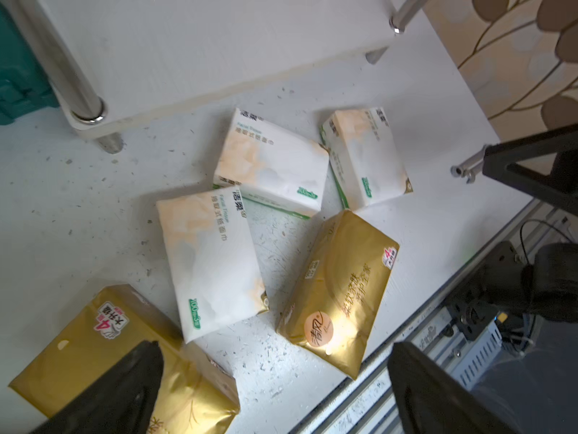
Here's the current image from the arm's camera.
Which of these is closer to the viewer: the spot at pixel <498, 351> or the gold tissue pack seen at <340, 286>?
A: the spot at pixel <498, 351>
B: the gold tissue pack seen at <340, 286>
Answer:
B: the gold tissue pack seen at <340, 286>
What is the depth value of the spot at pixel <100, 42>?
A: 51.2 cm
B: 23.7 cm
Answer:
B: 23.7 cm
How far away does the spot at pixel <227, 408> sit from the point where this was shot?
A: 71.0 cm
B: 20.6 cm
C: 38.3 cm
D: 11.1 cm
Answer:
B: 20.6 cm
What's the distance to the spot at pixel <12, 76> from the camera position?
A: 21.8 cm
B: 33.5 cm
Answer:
A: 21.8 cm
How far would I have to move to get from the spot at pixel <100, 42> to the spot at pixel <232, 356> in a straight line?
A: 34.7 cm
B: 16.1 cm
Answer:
A: 34.7 cm
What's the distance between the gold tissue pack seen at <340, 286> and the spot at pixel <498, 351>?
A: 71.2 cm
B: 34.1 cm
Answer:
B: 34.1 cm
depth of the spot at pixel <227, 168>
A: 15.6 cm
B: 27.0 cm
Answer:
B: 27.0 cm
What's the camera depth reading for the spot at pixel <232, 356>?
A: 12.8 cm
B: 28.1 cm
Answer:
B: 28.1 cm
